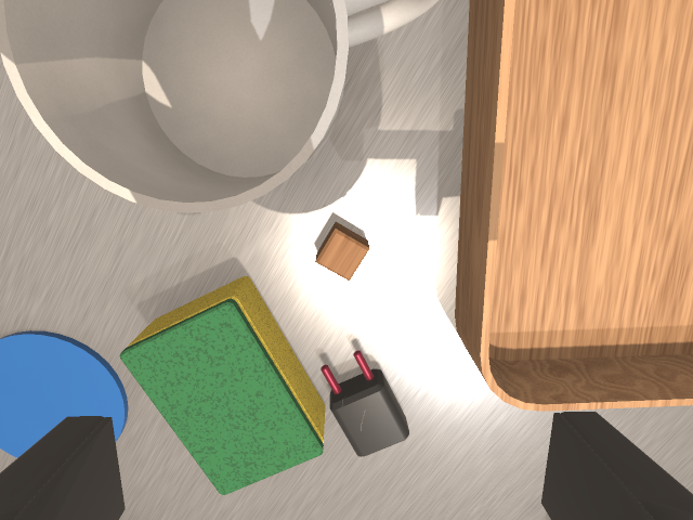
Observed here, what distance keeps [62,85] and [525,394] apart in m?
0.219

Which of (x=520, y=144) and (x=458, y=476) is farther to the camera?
(x=458, y=476)

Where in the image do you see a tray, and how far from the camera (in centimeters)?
(578, 203), 20.1 centimeters

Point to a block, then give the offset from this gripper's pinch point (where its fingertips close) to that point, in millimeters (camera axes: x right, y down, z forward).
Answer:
(342, 251), offset (0, -45, 105)

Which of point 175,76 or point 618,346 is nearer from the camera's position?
point 175,76

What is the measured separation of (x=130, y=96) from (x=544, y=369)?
233mm

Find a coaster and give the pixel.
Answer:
[53, 387]

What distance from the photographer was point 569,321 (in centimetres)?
21.9

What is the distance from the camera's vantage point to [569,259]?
0.209 m

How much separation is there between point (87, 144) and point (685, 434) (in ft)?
1.103

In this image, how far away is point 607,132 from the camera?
7.54 inches

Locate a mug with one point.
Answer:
[187, 88]

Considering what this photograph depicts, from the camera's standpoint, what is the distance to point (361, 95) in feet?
0.616

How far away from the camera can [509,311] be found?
217 millimetres

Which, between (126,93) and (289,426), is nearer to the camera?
(126,93)

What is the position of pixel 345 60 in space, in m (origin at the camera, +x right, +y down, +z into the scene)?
(0.000, -0.053, 0.110)

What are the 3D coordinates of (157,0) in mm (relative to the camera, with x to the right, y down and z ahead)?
(-78, -106, 169)

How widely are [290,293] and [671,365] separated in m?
0.203

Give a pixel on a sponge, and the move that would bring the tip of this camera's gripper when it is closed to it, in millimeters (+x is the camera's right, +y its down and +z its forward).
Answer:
(230, 387), offset (-51, 17, 103)

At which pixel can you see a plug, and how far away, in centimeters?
(367,410), 21.2 centimeters

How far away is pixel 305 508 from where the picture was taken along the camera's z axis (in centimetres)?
25.6

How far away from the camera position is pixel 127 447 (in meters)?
0.240

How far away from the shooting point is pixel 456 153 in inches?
7.71
